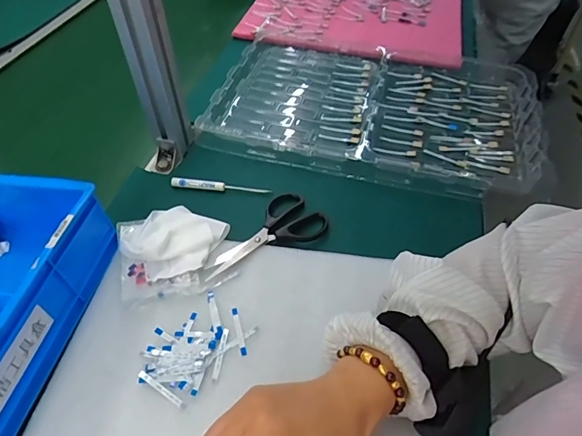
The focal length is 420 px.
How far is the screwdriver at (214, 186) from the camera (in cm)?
53.9
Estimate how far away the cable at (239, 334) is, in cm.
40.5
